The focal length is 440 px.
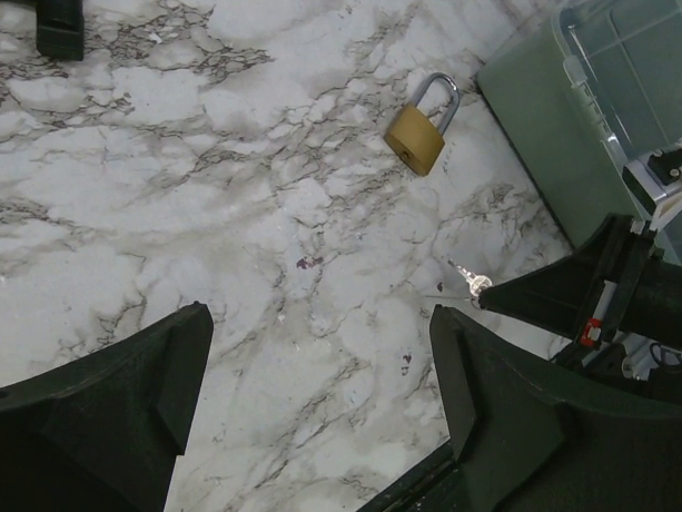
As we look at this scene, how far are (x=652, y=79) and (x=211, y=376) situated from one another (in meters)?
0.438

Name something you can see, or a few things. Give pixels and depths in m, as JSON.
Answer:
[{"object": "keys", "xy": [470, 281], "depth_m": 0.450}]

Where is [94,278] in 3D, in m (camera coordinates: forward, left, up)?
(0.276, 0.158, -0.015)

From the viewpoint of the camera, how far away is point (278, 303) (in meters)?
0.341

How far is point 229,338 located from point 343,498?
0.165 metres

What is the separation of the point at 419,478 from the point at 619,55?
1.363 ft

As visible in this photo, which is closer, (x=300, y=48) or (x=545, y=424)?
(x=545, y=424)

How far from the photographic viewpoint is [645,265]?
0.306m

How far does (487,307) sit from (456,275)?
0.077 m

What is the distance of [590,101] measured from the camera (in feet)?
1.308

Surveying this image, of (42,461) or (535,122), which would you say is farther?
(535,122)

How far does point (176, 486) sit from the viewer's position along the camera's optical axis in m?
0.288

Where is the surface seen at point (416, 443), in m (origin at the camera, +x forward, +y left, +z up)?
(0.398, -0.070, -0.173)

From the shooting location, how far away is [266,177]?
0.346 metres

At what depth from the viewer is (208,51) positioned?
33.2 cm

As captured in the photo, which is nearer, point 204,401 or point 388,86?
point 204,401

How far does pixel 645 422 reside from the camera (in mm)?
47

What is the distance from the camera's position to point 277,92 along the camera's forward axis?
359 mm
